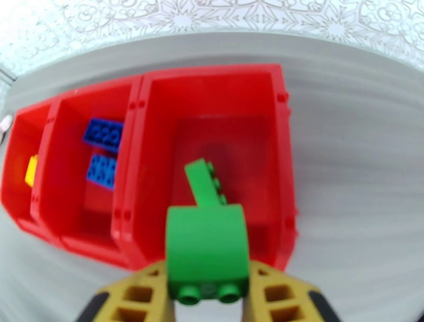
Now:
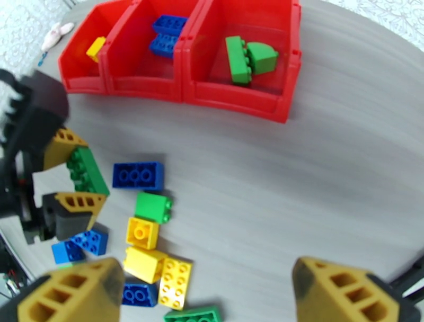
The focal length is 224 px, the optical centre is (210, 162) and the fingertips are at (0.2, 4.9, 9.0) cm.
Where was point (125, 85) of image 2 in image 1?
[76, 247]
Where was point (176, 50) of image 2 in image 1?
[114, 233]
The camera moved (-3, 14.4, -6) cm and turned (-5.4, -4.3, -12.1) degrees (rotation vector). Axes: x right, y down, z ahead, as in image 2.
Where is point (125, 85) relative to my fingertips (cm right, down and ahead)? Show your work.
Match in image 1: (76, 247)
Lens distortion: too large to triangulate
Estimated depth ≈ 26.7 cm
Right of the camera ≈ -11.3 cm
Down from the camera ≈ -10.2 cm
Offset = (right, down, depth) − fingertips = (-11.3, -10.2, 26.7) − (0.2, 4.9, 9.0) = (-11.5, -15.1, 17.7) cm
Between the fingers? no
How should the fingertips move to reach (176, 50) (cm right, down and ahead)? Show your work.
Match in image 1: (114, 233)
Lens distortion: too large to triangulate
Estimated depth ≈ 21.3 cm
Right of the camera ≈ -3.7 cm
Down from the camera ≈ -11.9 cm
Offset = (right, down, depth) − fingertips = (-3.7, -11.9, 21.3) − (0.2, 4.9, 9.0) = (-3.9, -16.8, 12.3) cm
Between the fingers? no
